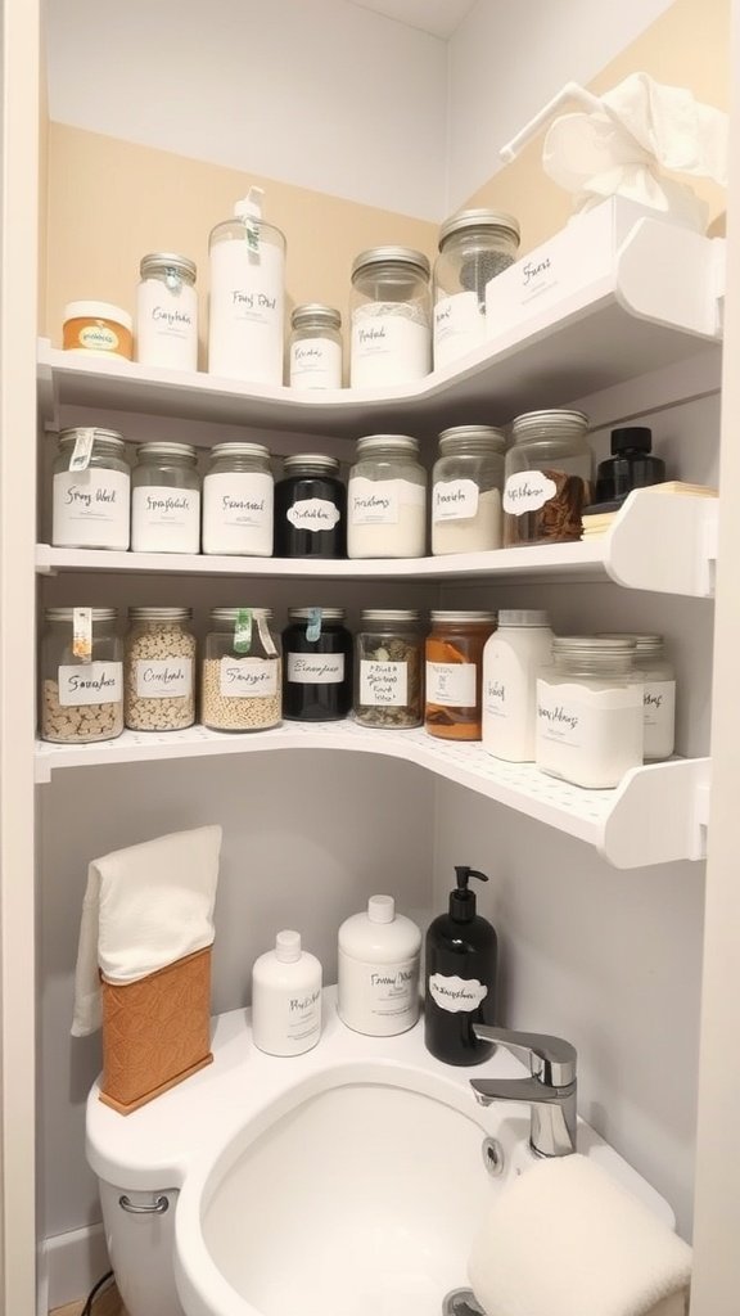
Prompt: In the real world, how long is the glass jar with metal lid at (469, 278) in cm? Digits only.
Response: 15.0

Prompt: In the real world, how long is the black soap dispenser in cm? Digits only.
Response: 20.6

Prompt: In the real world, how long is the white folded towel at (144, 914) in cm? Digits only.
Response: 25.0

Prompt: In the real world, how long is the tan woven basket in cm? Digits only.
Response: 18.3

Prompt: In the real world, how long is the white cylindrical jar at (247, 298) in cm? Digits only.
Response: 17.3

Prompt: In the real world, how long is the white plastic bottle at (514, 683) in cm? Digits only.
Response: 13.4

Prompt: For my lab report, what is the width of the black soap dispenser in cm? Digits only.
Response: 7.1

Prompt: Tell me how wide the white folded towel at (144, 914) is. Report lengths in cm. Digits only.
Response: 13.1

